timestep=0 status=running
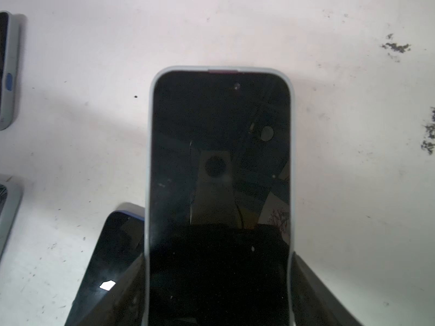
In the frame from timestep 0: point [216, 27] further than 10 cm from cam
Yes.
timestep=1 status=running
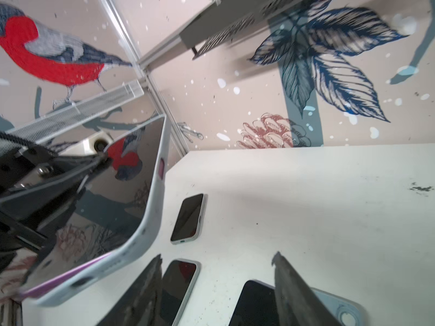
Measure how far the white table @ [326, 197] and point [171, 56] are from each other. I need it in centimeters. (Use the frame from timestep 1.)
That's roughly 67.4 cm.
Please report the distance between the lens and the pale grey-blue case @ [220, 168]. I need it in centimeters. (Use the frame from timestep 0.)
The pale grey-blue case @ [220, 168] sits about 9.0 cm away.
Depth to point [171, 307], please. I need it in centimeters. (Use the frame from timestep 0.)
Roughly 8.7 cm.
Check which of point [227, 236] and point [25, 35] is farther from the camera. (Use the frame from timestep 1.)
point [25, 35]
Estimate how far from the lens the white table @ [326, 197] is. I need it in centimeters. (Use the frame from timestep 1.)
38.2 cm, roughly.
